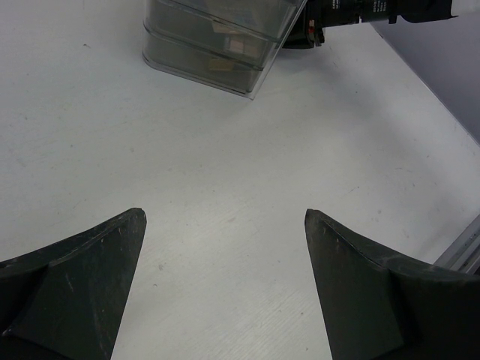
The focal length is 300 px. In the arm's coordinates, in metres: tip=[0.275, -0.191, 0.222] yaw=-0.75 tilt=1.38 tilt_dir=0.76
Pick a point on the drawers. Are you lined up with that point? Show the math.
Drawers: at (217, 45)
Going straight down, the gripper lands at: (174, 281)
Offset right in the picture ≈ 0.017 m
Offset up in the picture ≈ 0.284 m
Picture right, in the arm's axes = (cos(yaw), sin(yaw)) = (cos(-0.75), sin(-0.75)) = (0.732, -0.682)
Picture up, in the arm's axes = (-sin(yaw), cos(yaw)) = (0.682, 0.732)
Move = offset right × picture right + offset up × picture up = 0.017 × (0.732, -0.682) + 0.284 × (0.682, 0.732) = (0.206, 0.196) m
Goal = tip + move = (0.275, -0.191) + (0.206, 0.196) = (0.481, 0.005) m
Distance to move = √(0.206² + 0.196²) = 0.284 m
Lined up (within 0.02 m)? 0.284 ≥ 0.02, so no
